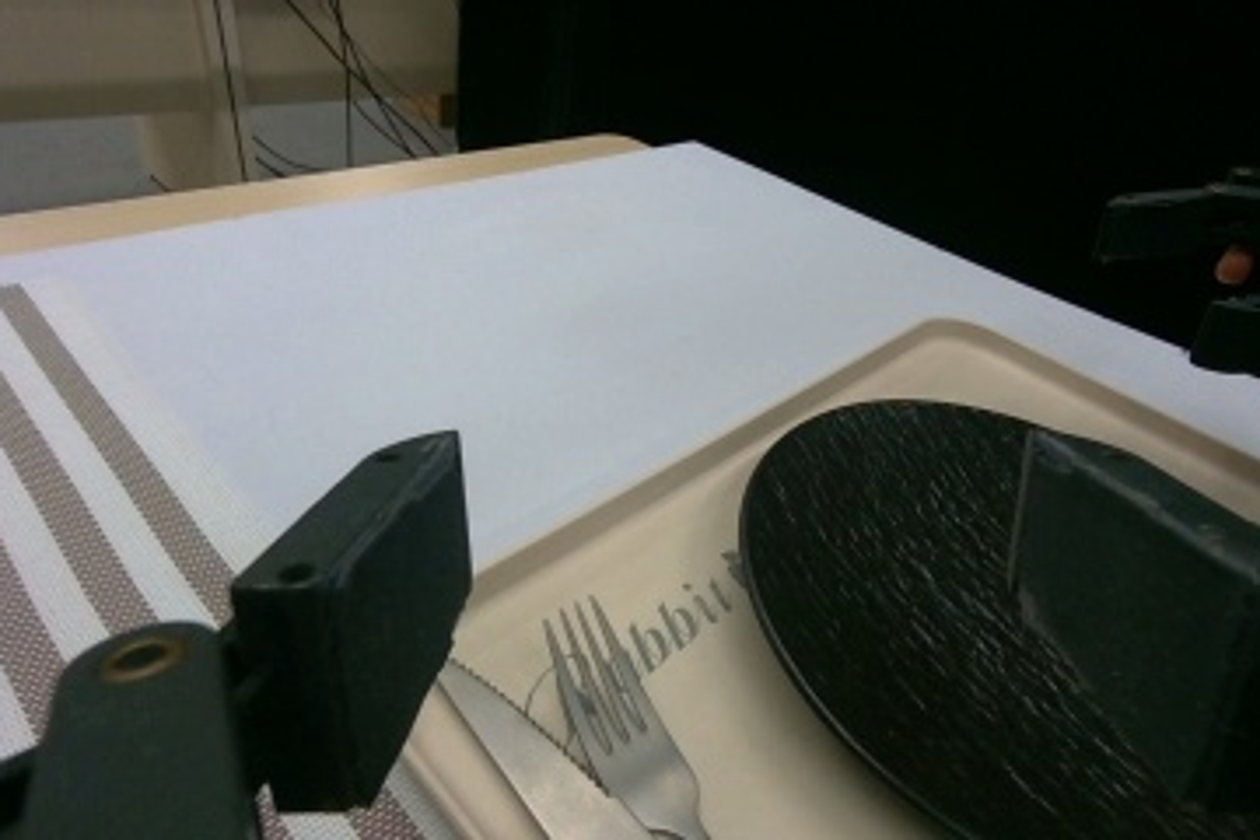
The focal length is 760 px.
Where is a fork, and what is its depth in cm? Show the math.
Location: (635, 757)
Edges: (586, 750), (657, 711)
Size in the image = √((657 - 586)² + (750 - 711)²) = 81 px
Real size ≈ 2.3 cm
Distance = focal length × real size / size in the image = 760 × 2.3 / 81 = 21.6 cm
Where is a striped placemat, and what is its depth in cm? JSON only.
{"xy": [99, 530], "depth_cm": 24.2}
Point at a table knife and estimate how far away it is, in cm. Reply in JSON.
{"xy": [505, 740], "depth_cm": 20.6}
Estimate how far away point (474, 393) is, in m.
0.34
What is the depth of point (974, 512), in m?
0.30
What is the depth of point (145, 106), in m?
1.23
